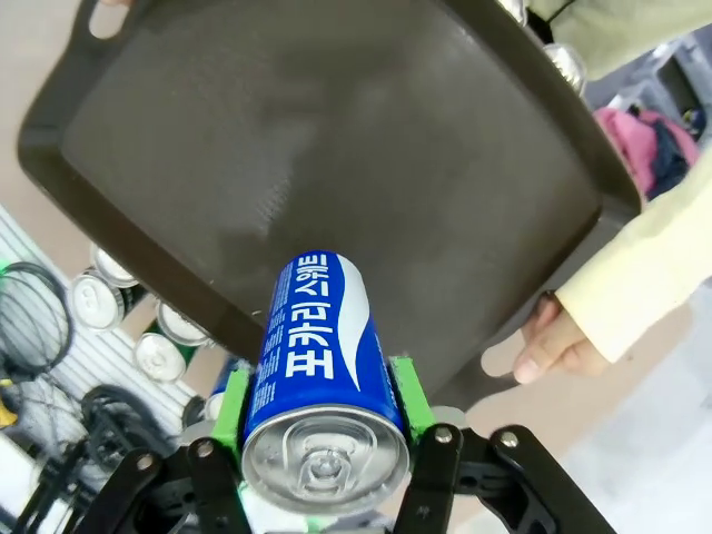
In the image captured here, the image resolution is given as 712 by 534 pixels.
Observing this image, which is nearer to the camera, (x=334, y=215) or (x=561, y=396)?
(x=334, y=215)

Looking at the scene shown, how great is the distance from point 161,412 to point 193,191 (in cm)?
57.3

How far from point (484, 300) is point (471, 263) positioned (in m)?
0.04

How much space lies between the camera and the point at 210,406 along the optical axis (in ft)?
1.07

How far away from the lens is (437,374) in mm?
327

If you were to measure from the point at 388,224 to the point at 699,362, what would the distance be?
183.2cm

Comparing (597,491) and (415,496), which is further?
(597,491)

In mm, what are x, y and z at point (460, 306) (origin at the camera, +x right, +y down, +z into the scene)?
(80, 23, 306)

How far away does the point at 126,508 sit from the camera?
0.07 meters

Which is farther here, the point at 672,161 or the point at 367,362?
the point at 672,161

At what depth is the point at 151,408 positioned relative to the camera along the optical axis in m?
0.66

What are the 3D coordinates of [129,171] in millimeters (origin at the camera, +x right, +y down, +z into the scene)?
(-161, -74, 247)

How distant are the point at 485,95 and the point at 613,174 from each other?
0.12 m

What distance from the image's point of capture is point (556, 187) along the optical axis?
0.28 metres

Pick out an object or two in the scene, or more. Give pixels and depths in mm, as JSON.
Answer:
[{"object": "soft cloth sleeve", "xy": [656, 268], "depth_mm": 227}, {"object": "can", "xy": [317, 335], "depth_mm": 130}, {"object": "tray", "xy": [335, 134], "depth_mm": 254}]

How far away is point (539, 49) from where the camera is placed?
0.22 meters

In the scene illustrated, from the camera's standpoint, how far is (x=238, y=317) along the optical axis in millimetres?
290

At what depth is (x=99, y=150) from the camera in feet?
0.78
